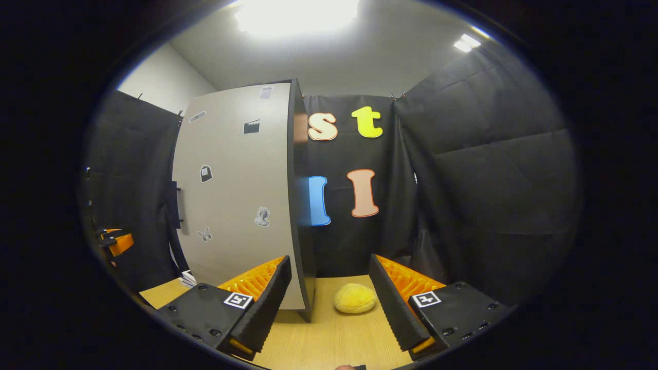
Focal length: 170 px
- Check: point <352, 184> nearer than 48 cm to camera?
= no
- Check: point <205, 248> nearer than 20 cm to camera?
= no
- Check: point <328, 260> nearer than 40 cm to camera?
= no
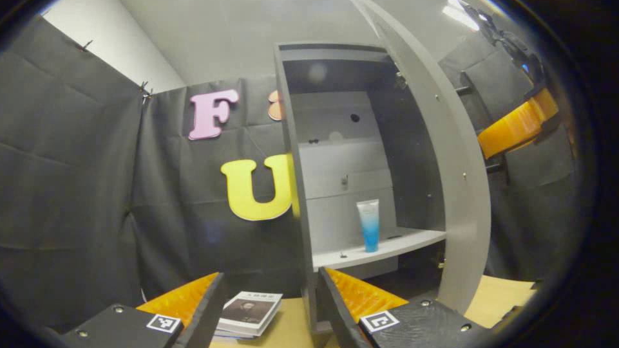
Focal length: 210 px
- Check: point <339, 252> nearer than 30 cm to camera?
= no
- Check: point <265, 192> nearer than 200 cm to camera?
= yes
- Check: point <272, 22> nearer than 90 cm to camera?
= no
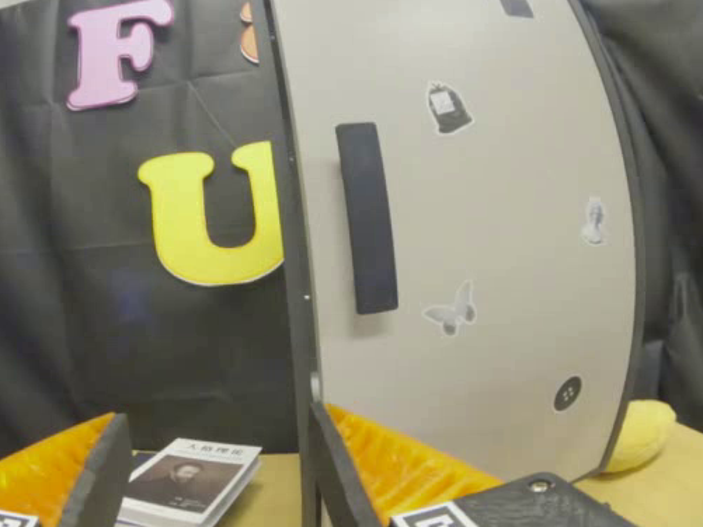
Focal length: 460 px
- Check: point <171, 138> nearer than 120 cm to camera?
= yes
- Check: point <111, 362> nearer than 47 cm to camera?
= no
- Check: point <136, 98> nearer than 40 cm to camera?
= no
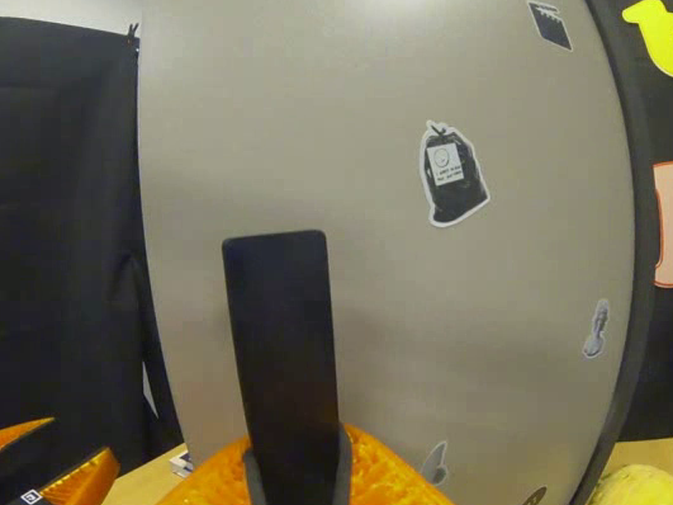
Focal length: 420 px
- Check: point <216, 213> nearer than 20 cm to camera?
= yes
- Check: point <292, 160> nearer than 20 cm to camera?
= yes
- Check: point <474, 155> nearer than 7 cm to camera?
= no
